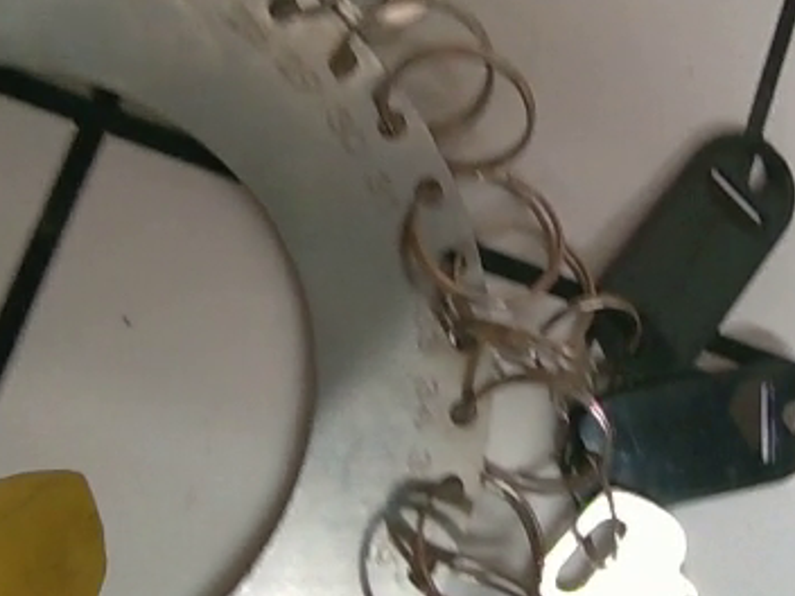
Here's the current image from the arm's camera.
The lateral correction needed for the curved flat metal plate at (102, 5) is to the left.
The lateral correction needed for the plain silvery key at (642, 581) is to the right.
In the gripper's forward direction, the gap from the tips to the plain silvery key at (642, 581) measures 3.5 cm.
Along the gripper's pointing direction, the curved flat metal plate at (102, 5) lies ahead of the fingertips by 5.4 cm.
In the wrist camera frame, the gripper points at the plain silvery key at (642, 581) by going down.
